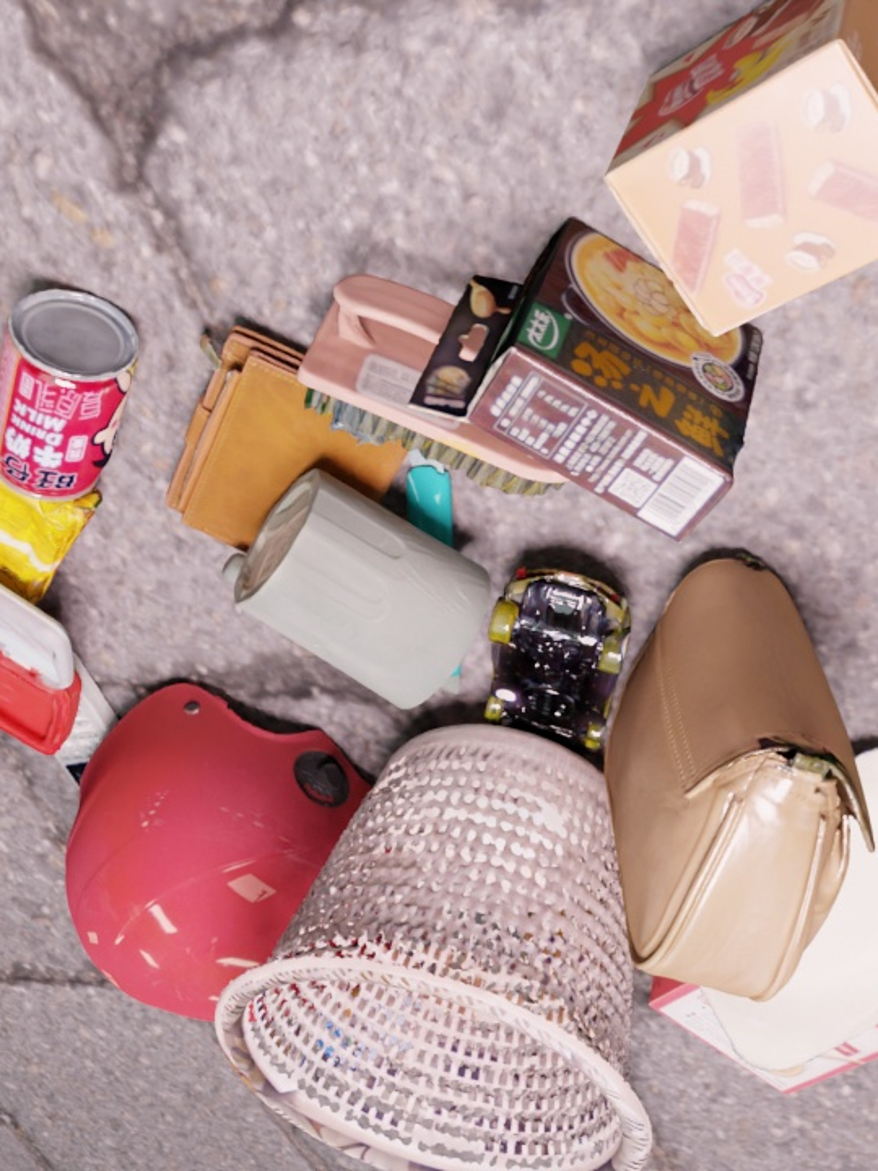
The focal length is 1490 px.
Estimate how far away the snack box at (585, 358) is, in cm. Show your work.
Opposite edges: (461, 296), (744, 439)
Real span across the line of sight ≈ 13.3 cm
Span in the image = √((744 - 461)² + (439 - 296)²) = 317 px
Distance from the camera = focal length · real span / span in the image = 1490 · 13.3 / 317 = 62.5 cm
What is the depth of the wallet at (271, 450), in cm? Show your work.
Opposite edges: (217, 348), (380, 501)
Real span across the line of sight ≈ 11.5 cm
Span in the image = √((380 - 217)² + (501 - 348)²) = 224 px
Distance from the camera = focal length · real span / span in the image = 1490 · 11.5 / 224 = 76.5 cm
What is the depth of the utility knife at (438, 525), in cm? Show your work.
Opposite edges: (438, 463), (451, 684)
Real span across the line of sight ≈ 11.8 cm
Span in the image = √((451 - 438)² + (684 - 463)²) = 221 px
Distance from the camera = focal length · real span / span in the image = 1490 · 11.8 / 221 = 79.6 cm
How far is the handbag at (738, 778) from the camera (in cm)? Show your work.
Opposite edges: (704, 560), (766, 998)
Real span across the line of sight ≈ 20.7 cm
Span in the image = √((766 - 704)² + (998 - 560)²) = 442 px
Distance from the camera = focal length · real span / span in the image = 1490 · 20.7 / 442 = 69.8 cm
